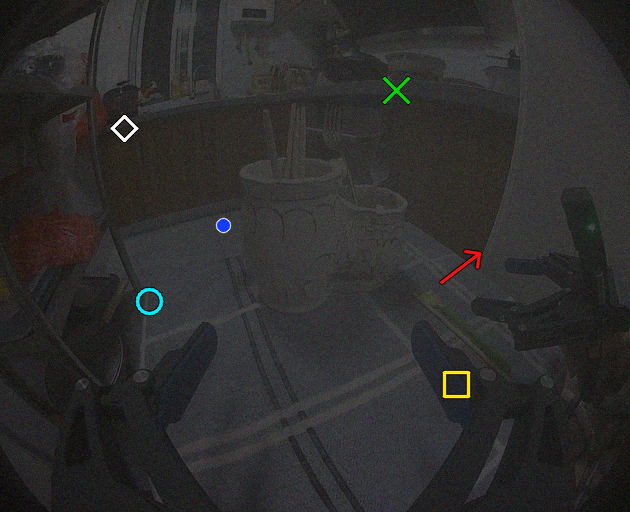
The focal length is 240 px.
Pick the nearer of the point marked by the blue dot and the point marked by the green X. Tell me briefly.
Looks like the point marked by the green X.
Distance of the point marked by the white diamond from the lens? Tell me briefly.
About 954 millimetres from the camera.
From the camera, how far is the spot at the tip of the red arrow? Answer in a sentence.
That's 449 millimetres.
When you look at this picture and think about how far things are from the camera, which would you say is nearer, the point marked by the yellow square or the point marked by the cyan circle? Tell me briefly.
The point marked by the yellow square, it seems.
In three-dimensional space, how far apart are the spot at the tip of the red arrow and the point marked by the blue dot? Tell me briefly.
Somewhere around 1414 millimetres.
